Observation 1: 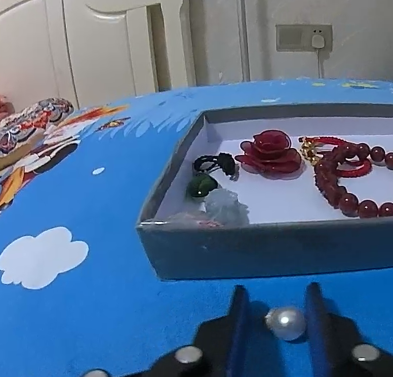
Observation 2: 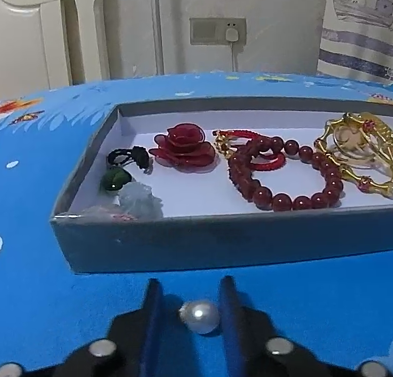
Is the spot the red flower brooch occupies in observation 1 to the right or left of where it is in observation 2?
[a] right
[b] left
a
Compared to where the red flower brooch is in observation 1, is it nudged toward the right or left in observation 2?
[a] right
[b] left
b
